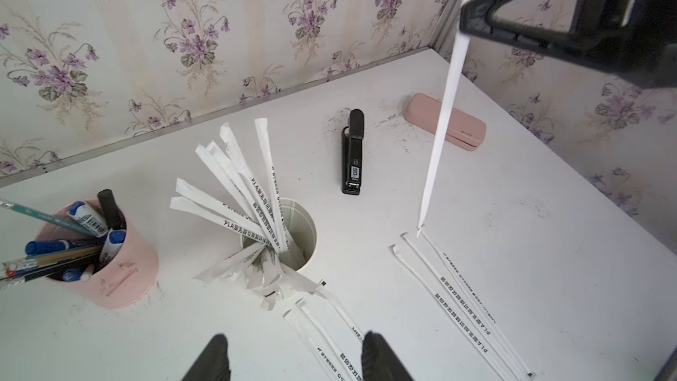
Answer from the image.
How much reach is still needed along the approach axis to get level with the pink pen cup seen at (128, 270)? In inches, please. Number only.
7.7
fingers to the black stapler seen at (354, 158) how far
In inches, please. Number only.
17.1
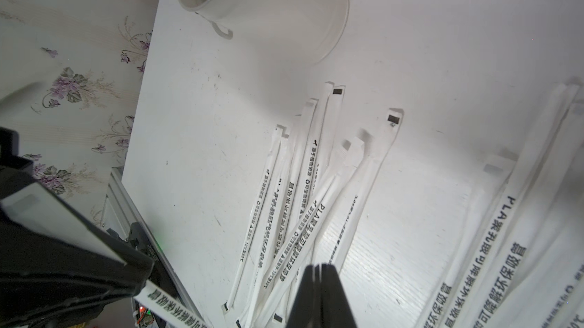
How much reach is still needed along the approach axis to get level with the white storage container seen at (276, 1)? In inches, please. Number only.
5.0
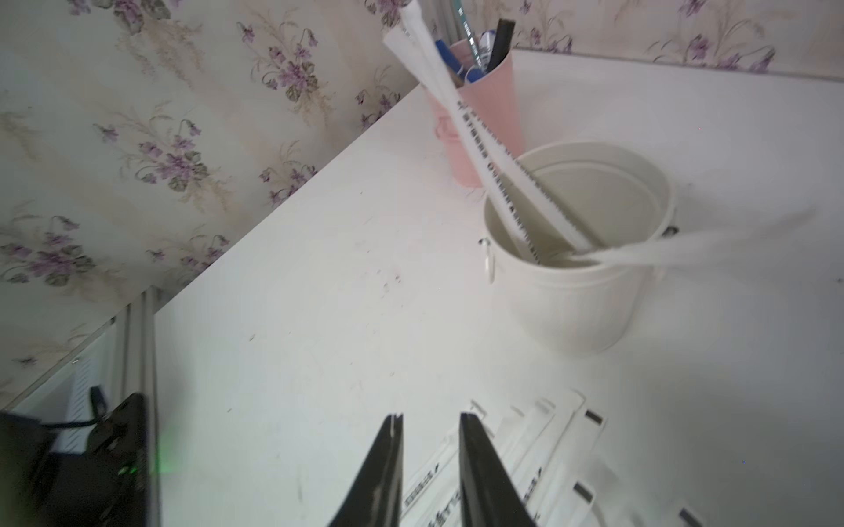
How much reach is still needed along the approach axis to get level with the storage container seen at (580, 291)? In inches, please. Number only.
2.7
